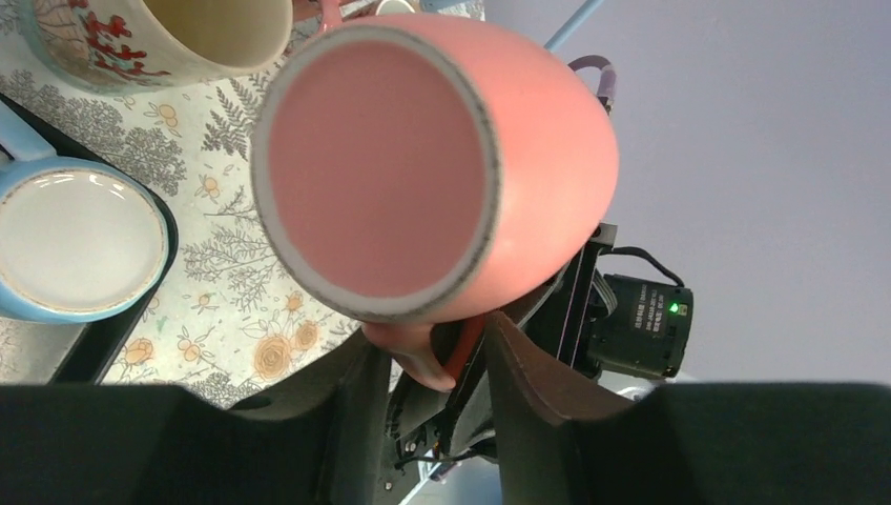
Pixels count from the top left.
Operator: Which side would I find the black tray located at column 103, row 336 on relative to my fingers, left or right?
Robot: left
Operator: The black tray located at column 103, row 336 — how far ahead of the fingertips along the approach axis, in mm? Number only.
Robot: 66
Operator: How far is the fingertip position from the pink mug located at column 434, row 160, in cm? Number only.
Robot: 7.5
